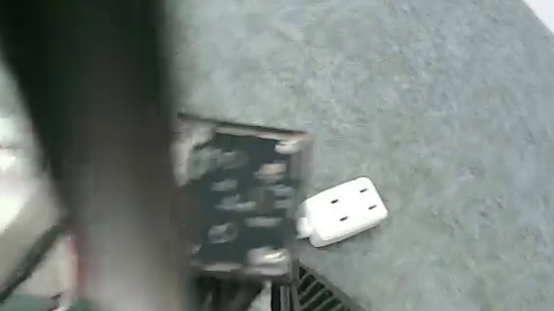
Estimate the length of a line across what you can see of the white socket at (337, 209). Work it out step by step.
Physical span ≈ 3.3 cm
Edge pixels: (328, 189), (349, 236)
Span in pixels = √((349 − 328)² + (236 − 189)²) = 51 px
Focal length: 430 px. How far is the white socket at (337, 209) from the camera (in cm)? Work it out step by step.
Depth = focal length × physical span / span in pixels = 430 × 3.3 / 51 = 27.8 cm
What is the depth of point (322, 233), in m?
0.260
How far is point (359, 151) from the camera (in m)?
0.302
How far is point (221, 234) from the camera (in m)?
0.109
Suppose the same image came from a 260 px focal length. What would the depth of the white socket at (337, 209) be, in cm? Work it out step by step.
Depth = focal length × physical span / span in pixels = 260 × 3.3 / 51 = 16.8 cm
